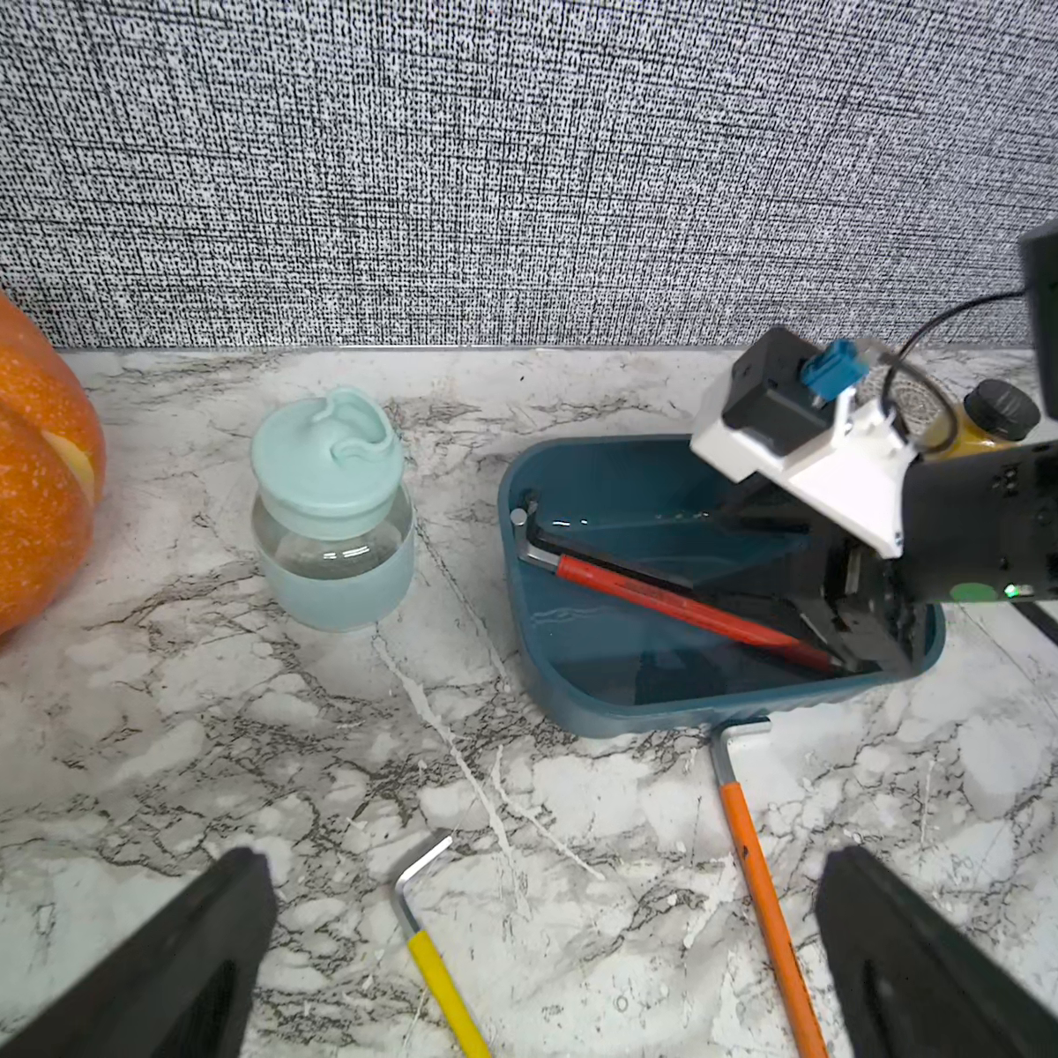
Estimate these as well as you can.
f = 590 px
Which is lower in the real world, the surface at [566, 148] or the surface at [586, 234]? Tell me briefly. It's the surface at [586, 234].
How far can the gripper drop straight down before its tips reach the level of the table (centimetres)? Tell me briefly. I'd estimate 20.3 cm.
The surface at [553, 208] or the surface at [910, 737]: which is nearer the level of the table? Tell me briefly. The surface at [910, 737] is lower.
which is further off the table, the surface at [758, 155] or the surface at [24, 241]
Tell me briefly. The surface at [758, 155] is higher.
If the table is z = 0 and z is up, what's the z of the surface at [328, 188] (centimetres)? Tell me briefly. It's 8.9 cm up.
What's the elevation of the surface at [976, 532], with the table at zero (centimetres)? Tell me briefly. Its height is 16.4 cm.
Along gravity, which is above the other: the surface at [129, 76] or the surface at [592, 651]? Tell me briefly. It's the surface at [129, 76].
